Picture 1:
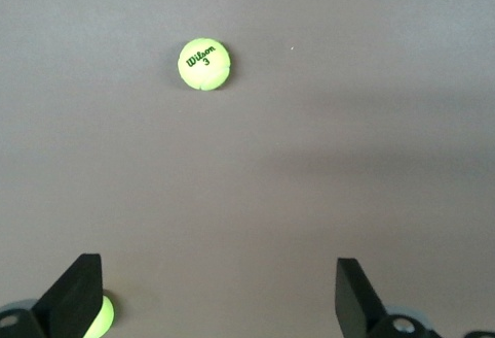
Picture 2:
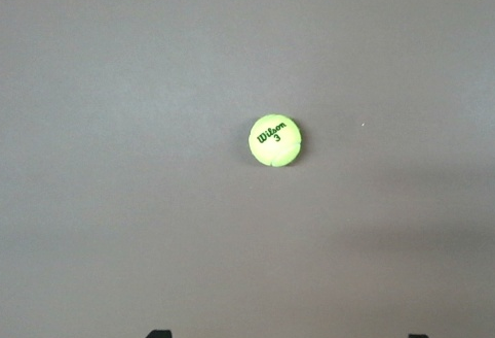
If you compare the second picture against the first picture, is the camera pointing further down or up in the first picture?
Down
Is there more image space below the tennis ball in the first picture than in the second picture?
Yes
